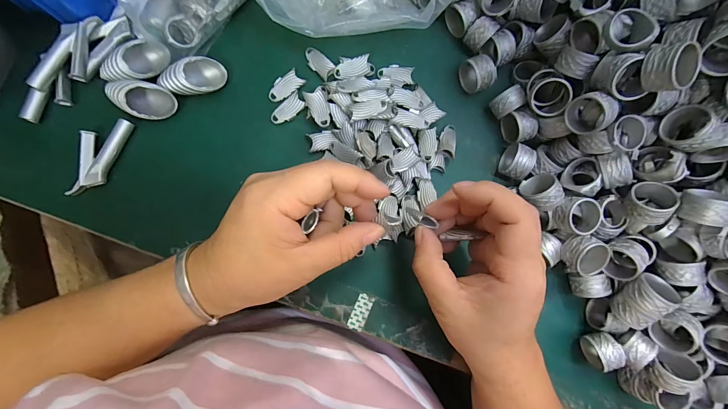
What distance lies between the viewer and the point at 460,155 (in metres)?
0.278

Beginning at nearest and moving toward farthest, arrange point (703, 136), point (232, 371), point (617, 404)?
point (232, 371) → point (703, 136) → point (617, 404)

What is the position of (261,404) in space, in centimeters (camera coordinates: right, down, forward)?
(-5.5, 10.7, 17.2)

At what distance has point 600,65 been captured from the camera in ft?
0.748

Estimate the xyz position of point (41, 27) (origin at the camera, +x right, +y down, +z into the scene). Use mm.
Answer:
(-243, -133, 244)

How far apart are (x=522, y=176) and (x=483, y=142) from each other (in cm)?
4.5

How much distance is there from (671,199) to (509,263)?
0.146m

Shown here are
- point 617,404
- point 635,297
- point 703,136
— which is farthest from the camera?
point 617,404

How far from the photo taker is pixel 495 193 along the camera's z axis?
0.175m

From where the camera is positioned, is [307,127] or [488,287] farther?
[307,127]

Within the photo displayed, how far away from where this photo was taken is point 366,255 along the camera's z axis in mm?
258

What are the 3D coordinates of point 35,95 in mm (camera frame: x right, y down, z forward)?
(-234, -78, 231)

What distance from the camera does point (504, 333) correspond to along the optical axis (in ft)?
0.604

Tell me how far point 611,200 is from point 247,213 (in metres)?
0.261

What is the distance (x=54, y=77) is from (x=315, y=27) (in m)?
0.190

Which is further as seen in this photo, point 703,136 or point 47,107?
point 47,107

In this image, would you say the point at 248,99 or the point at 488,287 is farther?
the point at 248,99

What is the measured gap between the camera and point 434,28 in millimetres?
284

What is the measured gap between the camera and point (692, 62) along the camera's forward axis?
0.199m

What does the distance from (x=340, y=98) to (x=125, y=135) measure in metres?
0.163

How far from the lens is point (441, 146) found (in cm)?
26.5

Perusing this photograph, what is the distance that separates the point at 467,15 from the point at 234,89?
19.7 centimetres

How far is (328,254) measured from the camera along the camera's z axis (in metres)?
0.187
